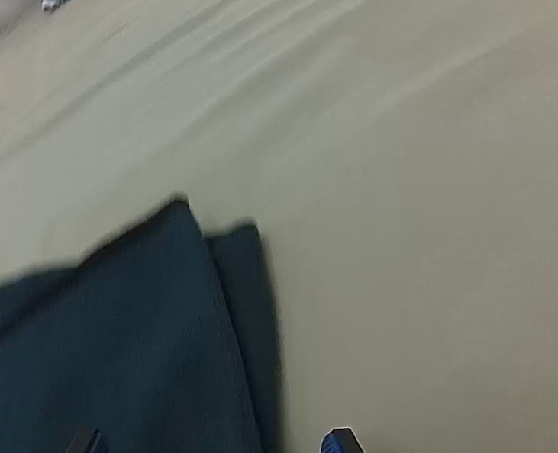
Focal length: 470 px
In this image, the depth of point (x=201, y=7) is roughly 476mm.
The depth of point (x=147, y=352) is 194mm.
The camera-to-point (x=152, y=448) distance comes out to 162mm.
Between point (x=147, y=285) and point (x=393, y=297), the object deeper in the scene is point (x=147, y=285).
